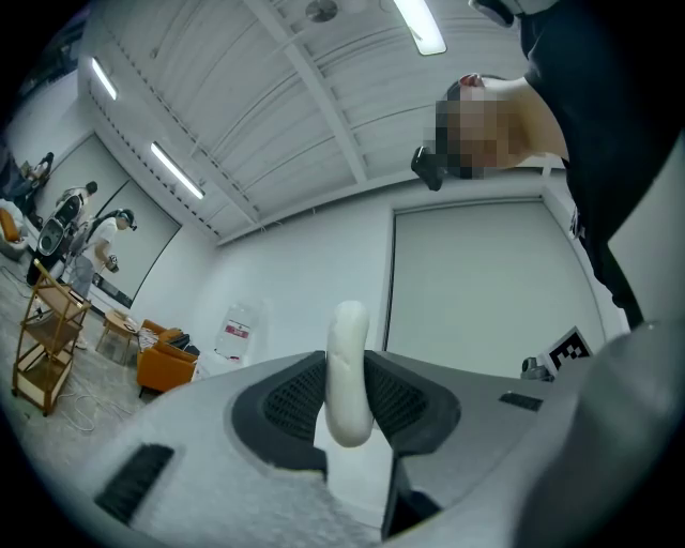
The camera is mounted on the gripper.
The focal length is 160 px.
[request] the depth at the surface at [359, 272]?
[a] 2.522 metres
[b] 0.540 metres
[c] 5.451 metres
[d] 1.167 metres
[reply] [d] 1.167 metres
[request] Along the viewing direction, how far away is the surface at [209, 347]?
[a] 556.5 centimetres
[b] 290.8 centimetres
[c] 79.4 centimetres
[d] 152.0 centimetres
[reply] [d] 152.0 centimetres
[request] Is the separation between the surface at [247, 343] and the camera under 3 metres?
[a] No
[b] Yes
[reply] [b] Yes
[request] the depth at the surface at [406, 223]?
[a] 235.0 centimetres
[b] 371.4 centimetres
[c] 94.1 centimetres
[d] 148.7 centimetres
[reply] [d] 148.7 centimetres
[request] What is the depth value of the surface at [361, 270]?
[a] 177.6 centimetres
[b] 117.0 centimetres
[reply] [b] 117.0 centimetres
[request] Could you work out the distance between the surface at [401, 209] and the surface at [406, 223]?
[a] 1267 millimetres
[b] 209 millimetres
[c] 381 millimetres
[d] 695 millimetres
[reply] [b] 209 millimetres
